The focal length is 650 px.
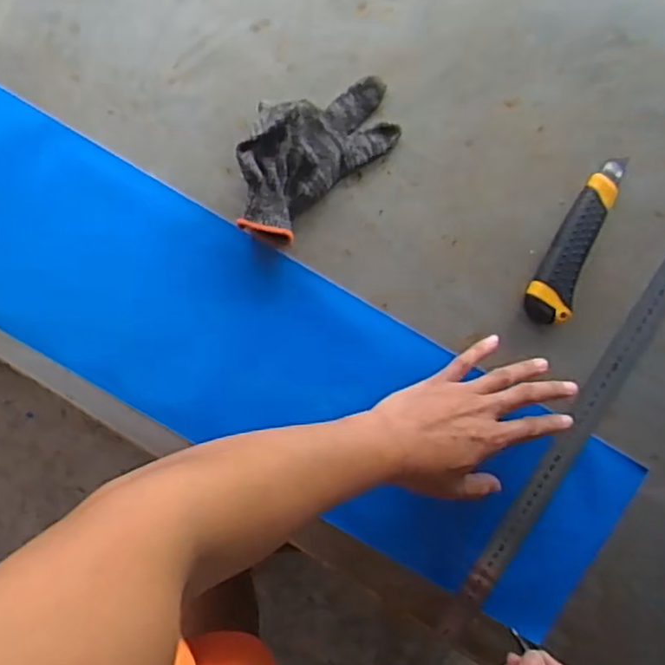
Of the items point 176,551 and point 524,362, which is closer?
point 176,551

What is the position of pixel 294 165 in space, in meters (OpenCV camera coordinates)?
(-0.040, -0.149, 0.595)

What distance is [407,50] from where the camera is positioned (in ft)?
2.003

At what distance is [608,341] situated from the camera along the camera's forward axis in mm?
650

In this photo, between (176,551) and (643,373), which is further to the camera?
(643,373)

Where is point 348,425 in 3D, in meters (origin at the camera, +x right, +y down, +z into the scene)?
(0.008, 0.072, 0.503)

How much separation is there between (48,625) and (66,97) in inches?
20.03

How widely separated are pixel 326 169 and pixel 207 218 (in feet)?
0.384

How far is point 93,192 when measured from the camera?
0.610 m

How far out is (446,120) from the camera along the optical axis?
618mm

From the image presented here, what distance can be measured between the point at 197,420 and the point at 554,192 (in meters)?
0.399

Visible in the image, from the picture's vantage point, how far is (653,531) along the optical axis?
25.90 inches

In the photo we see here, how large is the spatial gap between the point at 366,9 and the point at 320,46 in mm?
52

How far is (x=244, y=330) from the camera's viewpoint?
0.622m

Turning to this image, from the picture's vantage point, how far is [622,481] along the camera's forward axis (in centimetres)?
65.4

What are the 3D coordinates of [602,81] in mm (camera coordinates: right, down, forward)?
(230, -219, 620)

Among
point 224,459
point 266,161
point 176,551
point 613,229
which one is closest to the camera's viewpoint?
point 176,551

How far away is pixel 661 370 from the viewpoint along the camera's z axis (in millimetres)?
647

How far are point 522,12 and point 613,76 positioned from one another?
0.098 meters

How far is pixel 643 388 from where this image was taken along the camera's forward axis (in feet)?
2.125

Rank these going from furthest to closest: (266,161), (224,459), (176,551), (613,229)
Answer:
(613,229), (266,161), (224,459), (176,551)

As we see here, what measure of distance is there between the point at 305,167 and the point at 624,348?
1.114 feet
